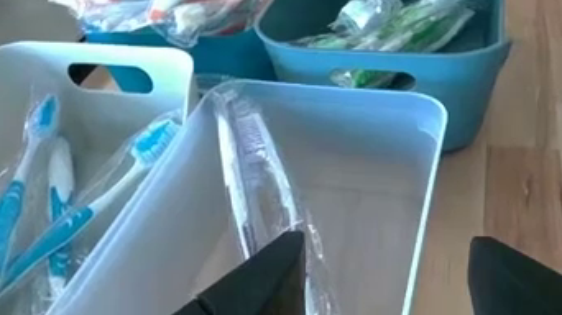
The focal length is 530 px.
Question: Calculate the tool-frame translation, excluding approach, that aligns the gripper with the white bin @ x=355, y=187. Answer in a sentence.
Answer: The sideways and vertical offset from the gripper's axis to the white bin @ x=355, y=187 is 0.3 cm left and 5.7 cm down.

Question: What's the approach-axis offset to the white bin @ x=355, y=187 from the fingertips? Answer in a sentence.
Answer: The along-axis distance from the fingertips to the white bin @ x=355, y=187 works out to 19.1 cm.

